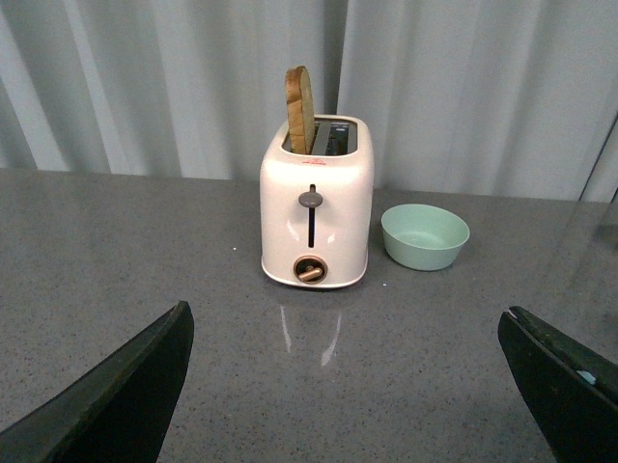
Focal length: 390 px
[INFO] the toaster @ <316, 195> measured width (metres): 0.12
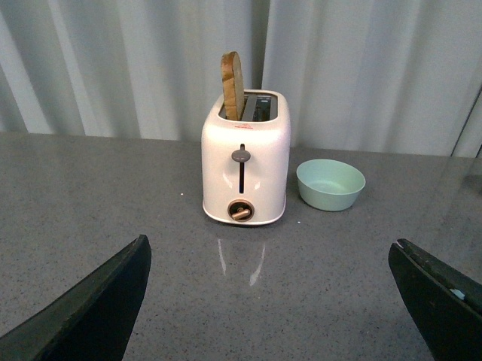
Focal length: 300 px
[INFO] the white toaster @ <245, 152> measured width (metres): 0.12
